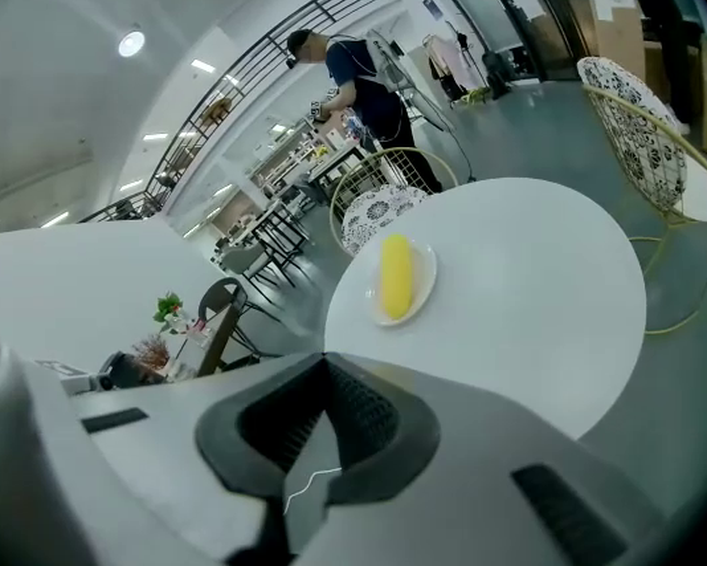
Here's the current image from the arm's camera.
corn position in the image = [396, 276]
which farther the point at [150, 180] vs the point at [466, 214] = point at [150, 180]
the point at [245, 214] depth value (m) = 2.43
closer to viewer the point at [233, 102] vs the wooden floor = not visible
